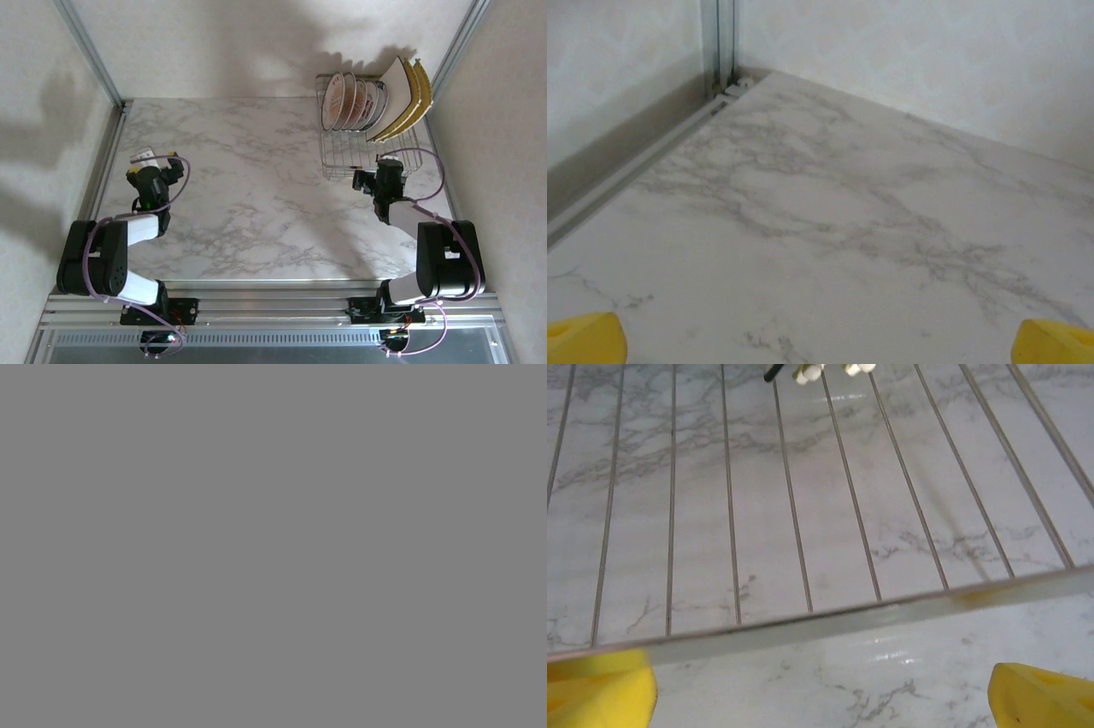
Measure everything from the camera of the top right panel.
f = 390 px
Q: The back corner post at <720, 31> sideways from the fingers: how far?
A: About 11.9 centimeters left.
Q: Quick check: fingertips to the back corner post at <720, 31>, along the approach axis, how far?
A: About 42.5 centimeters along the axis.
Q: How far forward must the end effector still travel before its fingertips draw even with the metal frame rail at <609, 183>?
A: Close to 22.2 centimeters.
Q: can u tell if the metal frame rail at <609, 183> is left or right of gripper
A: Confirmed: left.
